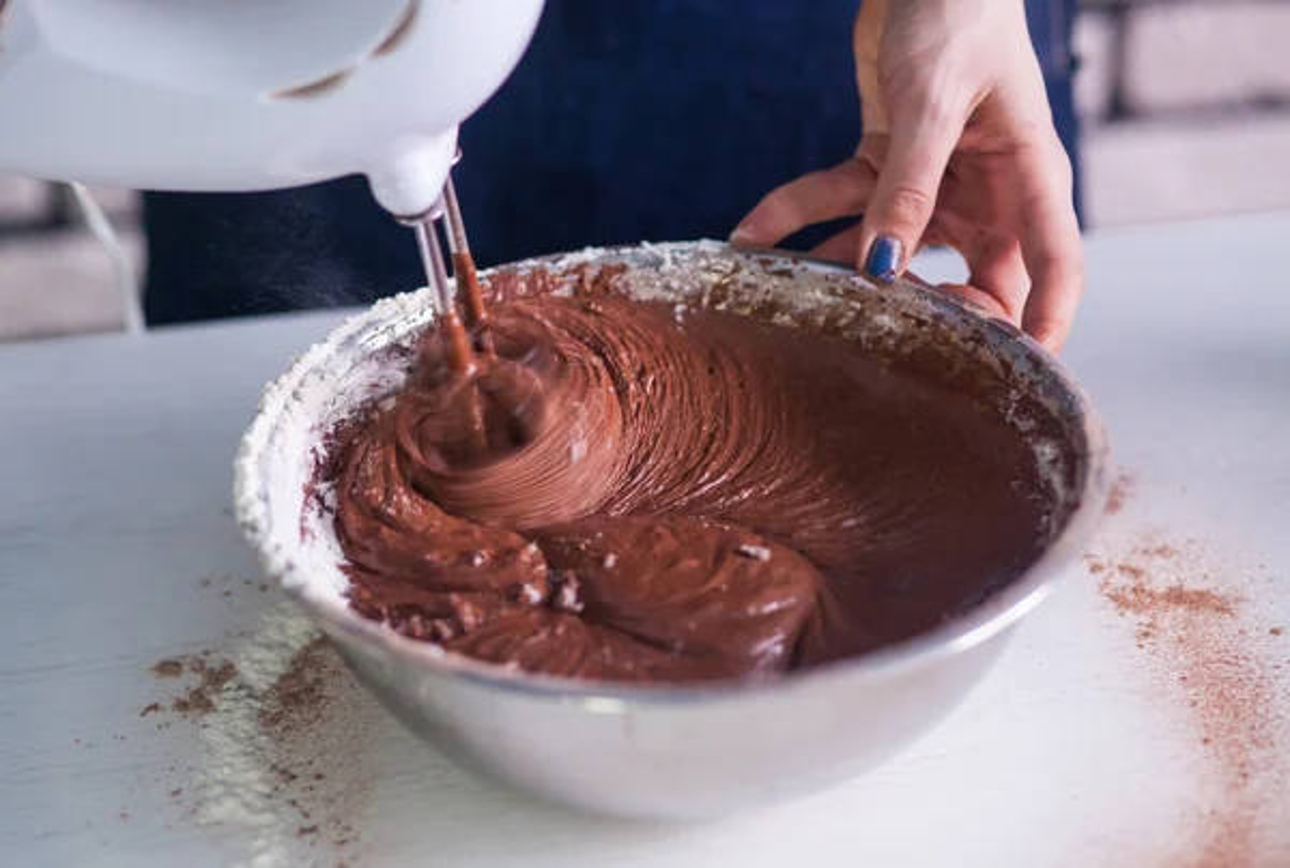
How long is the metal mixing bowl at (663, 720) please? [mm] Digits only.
241

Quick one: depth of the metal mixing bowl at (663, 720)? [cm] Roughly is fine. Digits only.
50

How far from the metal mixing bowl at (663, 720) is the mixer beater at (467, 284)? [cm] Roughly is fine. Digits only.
21

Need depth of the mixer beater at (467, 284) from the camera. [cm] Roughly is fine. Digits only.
65

